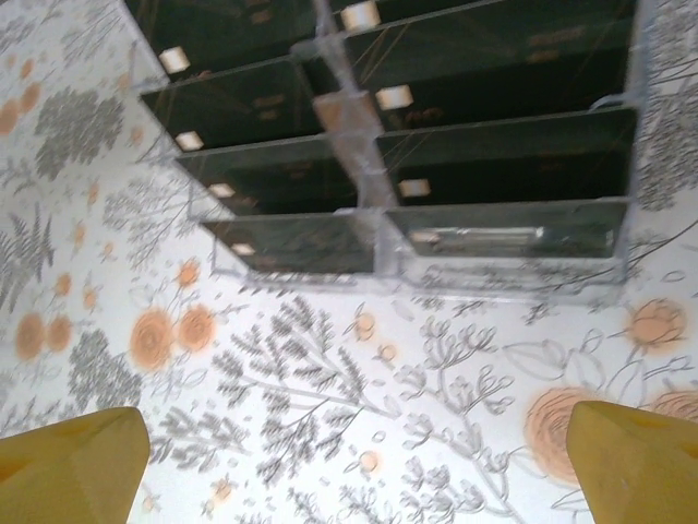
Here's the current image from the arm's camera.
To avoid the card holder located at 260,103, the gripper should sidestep right.
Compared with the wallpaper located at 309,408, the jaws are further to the right in the image.
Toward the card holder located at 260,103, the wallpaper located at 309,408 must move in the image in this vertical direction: up.
